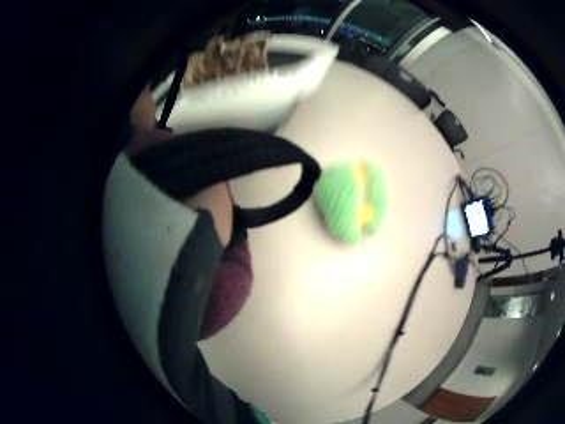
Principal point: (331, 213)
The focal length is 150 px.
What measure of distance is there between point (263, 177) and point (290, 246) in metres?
0.080

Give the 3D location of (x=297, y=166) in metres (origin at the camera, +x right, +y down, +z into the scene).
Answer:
(-0.040, -0.056, 0.165)

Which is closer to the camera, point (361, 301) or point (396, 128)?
point (361, 301)

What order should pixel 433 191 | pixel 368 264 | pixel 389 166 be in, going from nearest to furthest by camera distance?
pixel 368 264, pixel 389 166, pixel 433 191

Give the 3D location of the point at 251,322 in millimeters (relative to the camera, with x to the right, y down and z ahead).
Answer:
(-82, 112, 106)

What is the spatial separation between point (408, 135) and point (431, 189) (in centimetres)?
16.6

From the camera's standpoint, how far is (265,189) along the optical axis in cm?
14.3

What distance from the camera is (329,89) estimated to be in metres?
0.233

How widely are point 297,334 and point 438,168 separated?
55.2 centimetres

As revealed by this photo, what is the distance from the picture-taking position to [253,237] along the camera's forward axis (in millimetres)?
130

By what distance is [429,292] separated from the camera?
238mm

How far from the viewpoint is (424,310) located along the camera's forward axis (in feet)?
0.726

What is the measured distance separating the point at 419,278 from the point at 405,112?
51.2 cm

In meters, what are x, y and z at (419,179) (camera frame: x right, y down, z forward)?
(0.207, -0.081, 0.295)

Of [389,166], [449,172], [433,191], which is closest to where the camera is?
[389,166]

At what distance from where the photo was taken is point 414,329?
19.8 cm

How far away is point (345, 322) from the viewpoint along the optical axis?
0.150 m

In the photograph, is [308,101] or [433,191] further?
[433,191]

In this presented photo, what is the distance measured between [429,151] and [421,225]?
0.980 ft

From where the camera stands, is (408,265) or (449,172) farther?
(449,172)

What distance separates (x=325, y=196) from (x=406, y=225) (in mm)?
170

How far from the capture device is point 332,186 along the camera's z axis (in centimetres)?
14.7

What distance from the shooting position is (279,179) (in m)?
0.152
